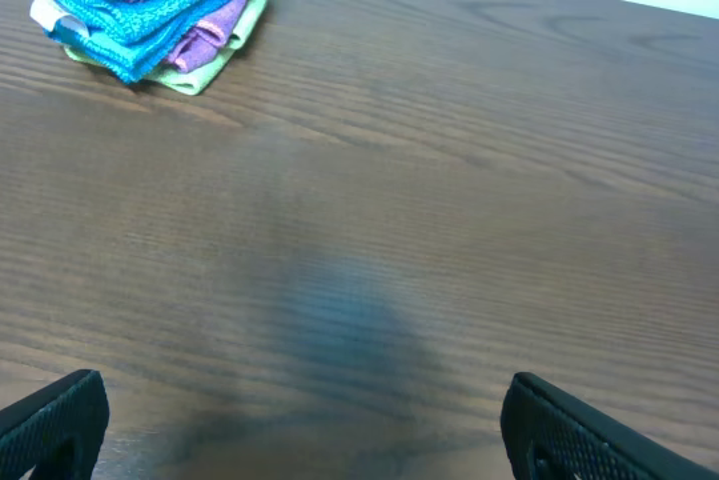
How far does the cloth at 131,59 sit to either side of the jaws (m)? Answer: 0.104m left
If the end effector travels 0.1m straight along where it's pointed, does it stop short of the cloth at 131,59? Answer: Yes
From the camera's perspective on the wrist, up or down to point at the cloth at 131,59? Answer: Up
